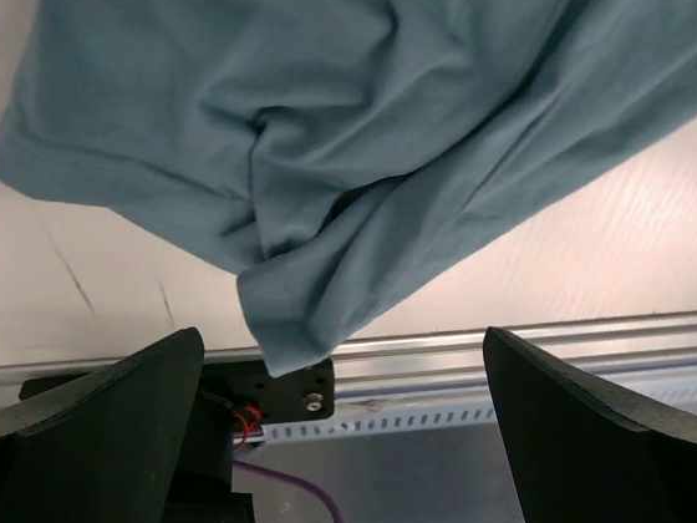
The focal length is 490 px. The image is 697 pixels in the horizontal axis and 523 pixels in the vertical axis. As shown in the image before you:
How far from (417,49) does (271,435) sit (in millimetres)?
316

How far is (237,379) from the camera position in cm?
31.8

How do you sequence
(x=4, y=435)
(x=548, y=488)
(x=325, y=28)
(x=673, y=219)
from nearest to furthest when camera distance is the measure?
(x=4, y=435) → (x=548, y=488) → (x=325, y=28) → (x=673, y=219)

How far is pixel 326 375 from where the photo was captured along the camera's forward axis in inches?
13.04

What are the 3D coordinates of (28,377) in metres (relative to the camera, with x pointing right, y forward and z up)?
(-0.203, 0.303, -0.074)

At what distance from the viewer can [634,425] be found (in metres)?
0.074

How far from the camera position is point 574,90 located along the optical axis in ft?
0.580

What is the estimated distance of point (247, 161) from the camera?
194mm

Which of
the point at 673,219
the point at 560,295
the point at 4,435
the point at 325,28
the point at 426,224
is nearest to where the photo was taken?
the point at 4,435

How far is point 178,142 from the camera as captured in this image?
178mm

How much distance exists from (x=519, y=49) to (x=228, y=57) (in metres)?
0.098

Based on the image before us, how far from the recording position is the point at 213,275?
26.0 cm

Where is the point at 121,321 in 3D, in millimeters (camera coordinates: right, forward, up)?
(-131, 279, -35)

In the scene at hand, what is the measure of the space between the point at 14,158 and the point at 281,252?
102 millimetres

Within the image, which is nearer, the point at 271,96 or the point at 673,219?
the point at 271,96

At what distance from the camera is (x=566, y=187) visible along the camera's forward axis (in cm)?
22.3

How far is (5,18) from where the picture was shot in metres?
0.163

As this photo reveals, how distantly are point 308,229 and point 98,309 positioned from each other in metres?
0.143

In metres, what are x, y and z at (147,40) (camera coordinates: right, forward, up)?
(-0.064, 0.157, 0.071)

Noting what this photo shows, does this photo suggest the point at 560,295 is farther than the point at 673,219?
Yes

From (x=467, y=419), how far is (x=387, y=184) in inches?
10.77

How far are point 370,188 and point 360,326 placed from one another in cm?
6.2

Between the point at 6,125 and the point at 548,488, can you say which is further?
the point at 6,125
